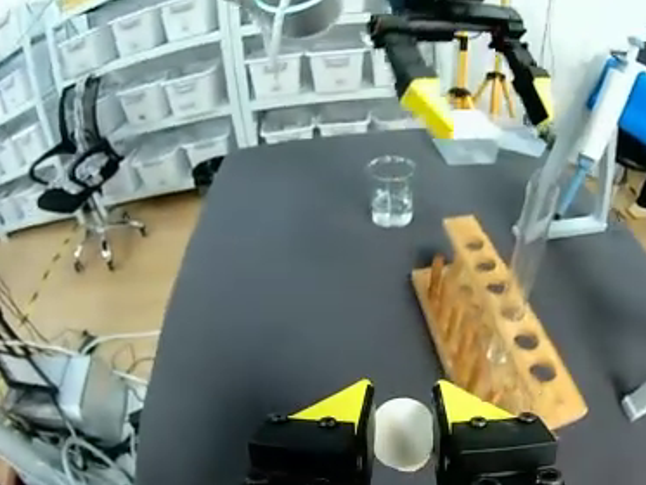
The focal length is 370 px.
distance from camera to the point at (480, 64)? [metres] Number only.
2.092
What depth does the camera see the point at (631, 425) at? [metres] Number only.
0.221
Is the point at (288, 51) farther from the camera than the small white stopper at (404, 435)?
yes
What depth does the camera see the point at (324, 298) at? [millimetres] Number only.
424
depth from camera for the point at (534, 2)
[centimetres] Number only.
179.4
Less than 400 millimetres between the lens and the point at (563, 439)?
yes
